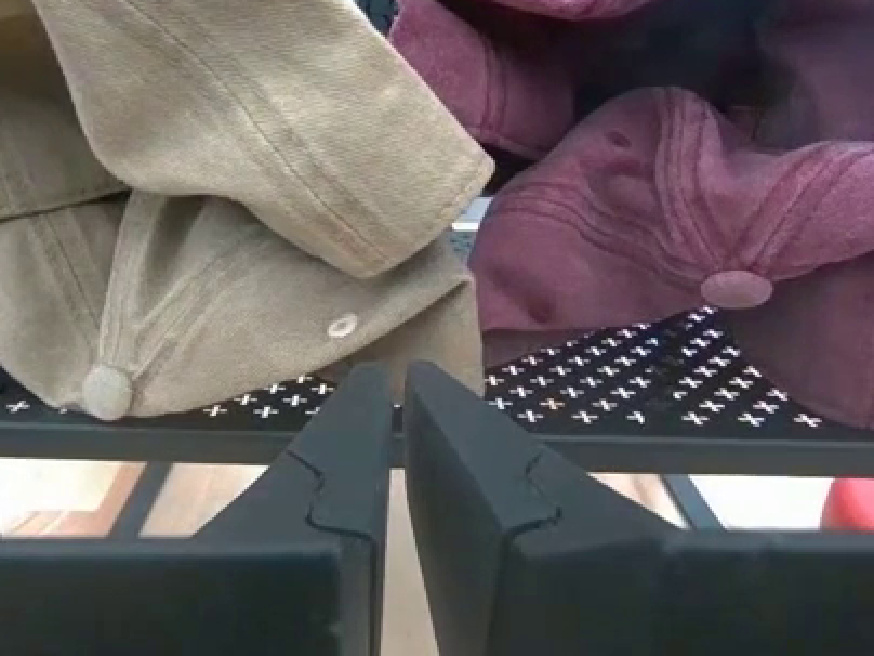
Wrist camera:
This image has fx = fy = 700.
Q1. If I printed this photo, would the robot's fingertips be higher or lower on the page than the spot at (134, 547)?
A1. Higher

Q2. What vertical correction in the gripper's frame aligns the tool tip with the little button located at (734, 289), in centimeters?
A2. 3.1 cm down

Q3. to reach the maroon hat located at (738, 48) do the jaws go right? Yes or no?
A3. Yes

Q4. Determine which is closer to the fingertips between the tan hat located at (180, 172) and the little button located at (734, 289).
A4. The tan hat

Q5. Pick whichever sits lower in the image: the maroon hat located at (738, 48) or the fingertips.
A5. The fingertips

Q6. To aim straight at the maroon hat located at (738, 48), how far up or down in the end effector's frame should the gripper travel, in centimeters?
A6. 4.1 cm up

